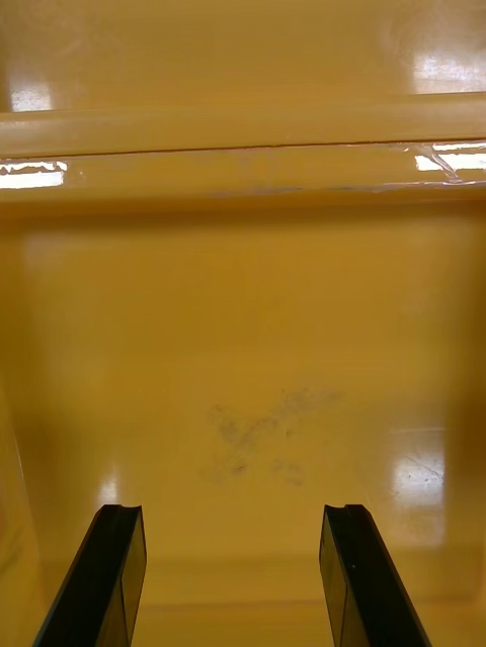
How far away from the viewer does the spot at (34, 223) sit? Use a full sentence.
The estimated depth of the spot at (34, 223) from the camera is 21.2 cm.

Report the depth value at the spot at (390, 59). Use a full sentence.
The distance between the lens and the spot at (390, 59) is 19.3 cm.

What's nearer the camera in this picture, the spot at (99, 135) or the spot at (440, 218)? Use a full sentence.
Out of the spot at (99, 135) and the spot at (440, 218), closest to the camera is the spot at (99, 135).

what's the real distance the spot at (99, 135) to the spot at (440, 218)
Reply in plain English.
Straight-line distance, the spot at (99, 135) to the spot at (440, 218): 17.4 cm.

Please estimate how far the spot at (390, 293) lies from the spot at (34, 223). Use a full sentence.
The distance of the spot at (390, 293) from the spot at (34, 223) is about 19.7 cm.

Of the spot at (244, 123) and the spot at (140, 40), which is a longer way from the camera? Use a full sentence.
Ranking the spot at (244, 123) and the spot at (140, 40) by depth, the farther comes out as the spot at (140, 40).

